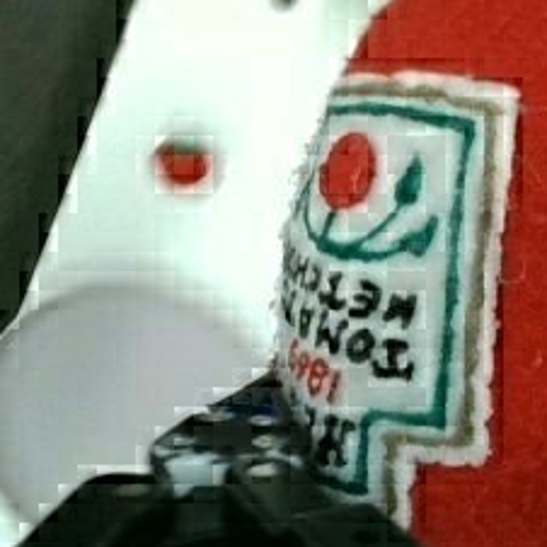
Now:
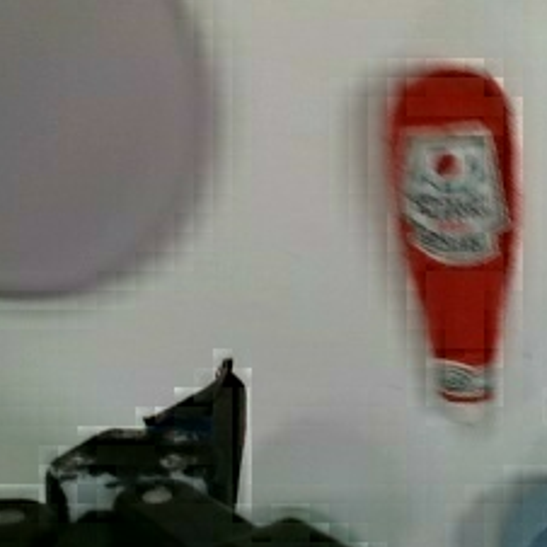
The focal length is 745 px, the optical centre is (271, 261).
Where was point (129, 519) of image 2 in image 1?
on the gripper
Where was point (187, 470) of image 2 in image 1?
on the gripper
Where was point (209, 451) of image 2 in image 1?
on the gripper
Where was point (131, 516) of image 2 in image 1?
on the gripper
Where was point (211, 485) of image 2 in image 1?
on the gripper
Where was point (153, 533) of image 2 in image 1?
on the gripper
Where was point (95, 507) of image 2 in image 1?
on the gripper
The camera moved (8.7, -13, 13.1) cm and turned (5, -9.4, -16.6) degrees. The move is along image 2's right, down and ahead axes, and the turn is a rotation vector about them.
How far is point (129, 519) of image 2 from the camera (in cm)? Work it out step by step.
Same point in image 1: it moves with the camera, so can't triangulate
Depth by eye ~ 9.5 cm
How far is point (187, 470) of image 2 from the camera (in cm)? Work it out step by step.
Same point in image 1: it moves with the camera, so can't triangulate
Depth by eye ~ 11.0 cm
